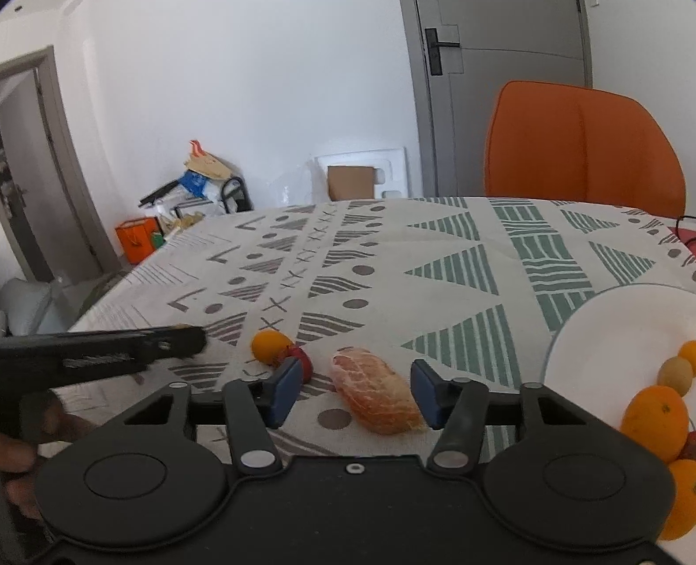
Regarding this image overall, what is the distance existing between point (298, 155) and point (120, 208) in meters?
1.629

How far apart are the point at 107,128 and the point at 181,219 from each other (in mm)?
1017

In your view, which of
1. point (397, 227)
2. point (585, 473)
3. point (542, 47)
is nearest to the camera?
point (585, 473)

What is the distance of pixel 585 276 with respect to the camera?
0.223 metres

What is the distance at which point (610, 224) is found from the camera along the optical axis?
0.284 metres

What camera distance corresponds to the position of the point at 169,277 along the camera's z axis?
351mm

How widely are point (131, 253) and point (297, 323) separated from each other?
2.566 metres

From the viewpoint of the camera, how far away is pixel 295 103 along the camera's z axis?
1.466 metres

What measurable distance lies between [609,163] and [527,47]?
39.84 inches

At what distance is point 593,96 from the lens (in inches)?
18.23

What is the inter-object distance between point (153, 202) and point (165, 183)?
23.6cm

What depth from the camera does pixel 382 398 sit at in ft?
0.522

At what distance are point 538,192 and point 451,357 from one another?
487 mm

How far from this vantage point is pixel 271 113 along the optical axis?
1520 millimetres

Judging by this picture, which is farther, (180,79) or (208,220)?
(180,79)

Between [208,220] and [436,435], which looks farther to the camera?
[208,220]

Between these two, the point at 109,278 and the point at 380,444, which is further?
the point at 109,278

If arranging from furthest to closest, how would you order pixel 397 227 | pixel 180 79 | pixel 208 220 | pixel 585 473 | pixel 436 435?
1. pixel 180 79
2. pixel 208 220
3. pixel 397 227
4. pixel 436 435
5. pixel 585 473

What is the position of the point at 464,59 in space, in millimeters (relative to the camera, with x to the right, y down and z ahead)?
(511, -1000, 1152)

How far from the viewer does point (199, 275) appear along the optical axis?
0.337m

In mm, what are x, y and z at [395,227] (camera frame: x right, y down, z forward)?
(49, -58, 341)

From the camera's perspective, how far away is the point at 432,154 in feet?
4.768

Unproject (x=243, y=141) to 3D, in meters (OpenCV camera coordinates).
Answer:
(-0.584, -0.783, 1.642)
